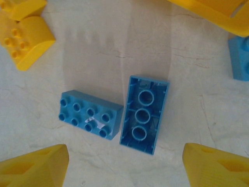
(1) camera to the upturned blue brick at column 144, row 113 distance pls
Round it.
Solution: Its depth is about 5 in.
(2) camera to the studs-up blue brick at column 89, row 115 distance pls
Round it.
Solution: Its depth is about 6 in.
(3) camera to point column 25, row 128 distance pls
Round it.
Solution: Its depth is about 8 in.
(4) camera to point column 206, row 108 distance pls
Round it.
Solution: Its depth is about 5 in.
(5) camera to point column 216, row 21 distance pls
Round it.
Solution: Its depth is about 4 in.
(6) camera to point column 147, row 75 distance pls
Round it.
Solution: Its depth is about 6 in.
